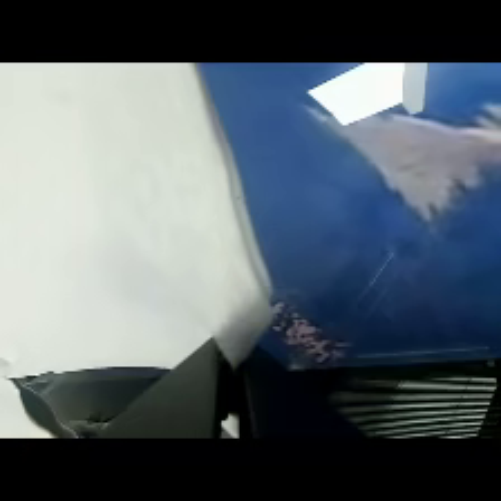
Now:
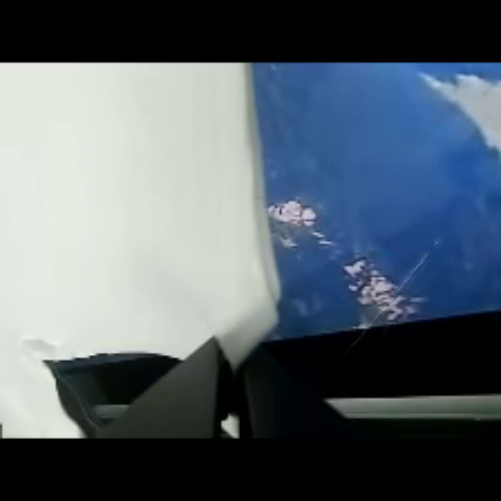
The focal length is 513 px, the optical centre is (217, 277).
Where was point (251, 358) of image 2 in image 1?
on the gripper
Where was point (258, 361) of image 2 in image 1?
on the gripper
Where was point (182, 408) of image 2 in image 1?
on the gripper
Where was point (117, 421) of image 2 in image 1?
on the gripper
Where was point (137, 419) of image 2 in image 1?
on the gripper
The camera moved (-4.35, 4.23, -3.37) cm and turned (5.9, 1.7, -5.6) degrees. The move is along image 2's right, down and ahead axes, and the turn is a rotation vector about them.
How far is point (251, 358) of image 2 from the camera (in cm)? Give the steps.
In image 1: it moves with the camera, so can't triangulate
Depth ≈ 16.8 cm
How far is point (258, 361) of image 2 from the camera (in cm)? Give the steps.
In image 1: it moves with the camera, so can't triangulate
Depth ≈ 16.5 cm
